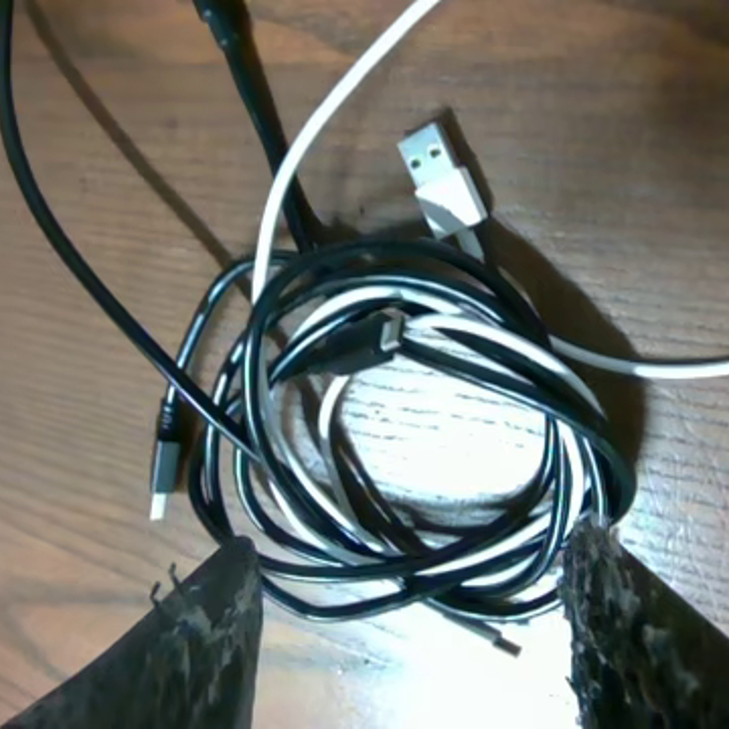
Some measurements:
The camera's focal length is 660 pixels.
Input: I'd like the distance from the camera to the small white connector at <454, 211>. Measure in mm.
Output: 159
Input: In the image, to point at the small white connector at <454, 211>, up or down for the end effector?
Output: up
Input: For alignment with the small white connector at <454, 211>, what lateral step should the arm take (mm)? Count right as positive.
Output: +13
